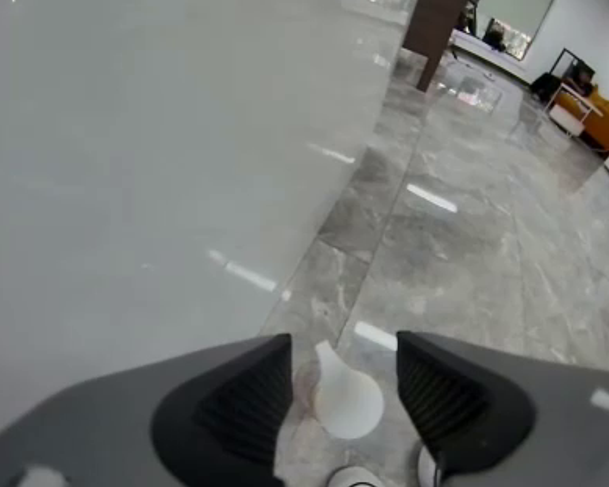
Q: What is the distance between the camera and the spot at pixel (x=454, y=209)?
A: 568 mm
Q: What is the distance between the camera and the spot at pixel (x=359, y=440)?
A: 302 mm
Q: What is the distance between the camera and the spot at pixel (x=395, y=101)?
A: 932 mm
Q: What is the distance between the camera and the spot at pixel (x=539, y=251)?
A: 511 mm
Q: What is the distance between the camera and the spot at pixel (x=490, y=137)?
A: 897 mm
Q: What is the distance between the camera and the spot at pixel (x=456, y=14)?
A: 702 mm
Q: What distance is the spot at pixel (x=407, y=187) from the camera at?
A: 596 mm
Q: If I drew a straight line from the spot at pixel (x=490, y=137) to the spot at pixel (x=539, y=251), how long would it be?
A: 725 mm
